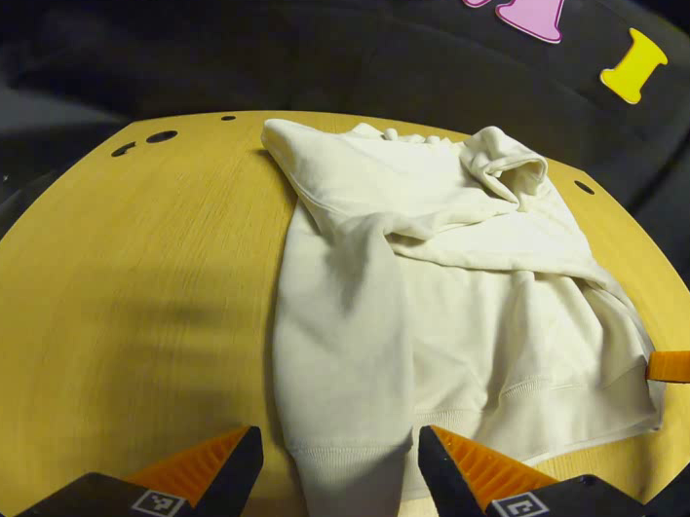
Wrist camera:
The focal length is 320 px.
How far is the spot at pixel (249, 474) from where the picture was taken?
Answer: Maybe 9.6 centimetres.
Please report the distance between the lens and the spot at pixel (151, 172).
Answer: It's roughly 34.1 centimetres from the lens.
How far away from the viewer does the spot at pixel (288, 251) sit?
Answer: 24.3 centimetres from the camera.
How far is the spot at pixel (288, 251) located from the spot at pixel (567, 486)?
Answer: roughly 23.9 centimetres
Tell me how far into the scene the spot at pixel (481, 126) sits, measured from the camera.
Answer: Around 56.4 centimetres.
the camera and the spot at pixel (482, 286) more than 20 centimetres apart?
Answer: Yep
